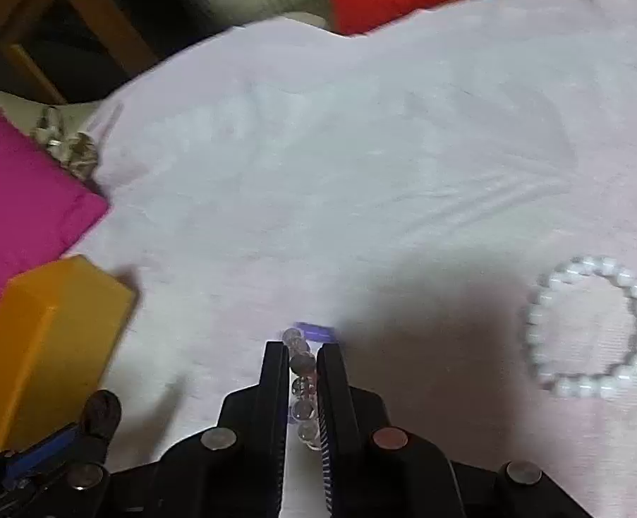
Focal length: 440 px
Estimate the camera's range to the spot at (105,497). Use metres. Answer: 0.062m
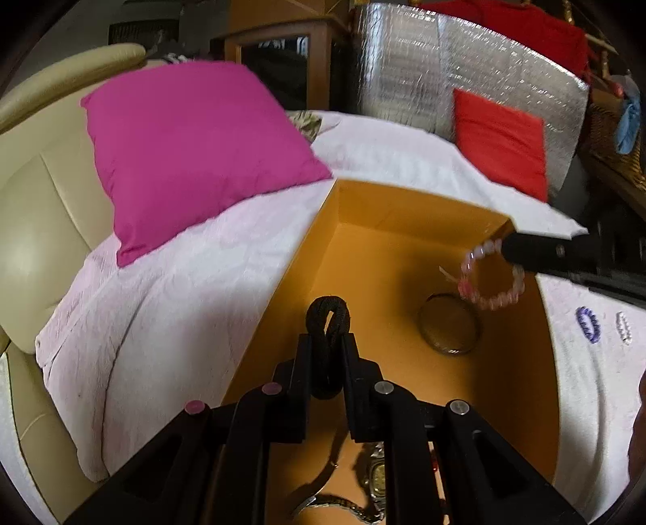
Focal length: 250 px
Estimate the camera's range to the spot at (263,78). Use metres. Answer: 0.679m
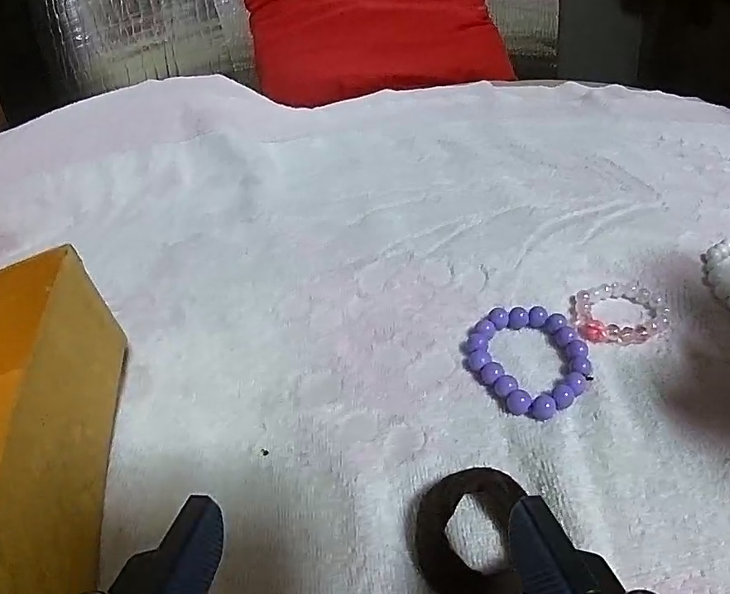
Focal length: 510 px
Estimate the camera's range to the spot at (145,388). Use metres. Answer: 0.227m
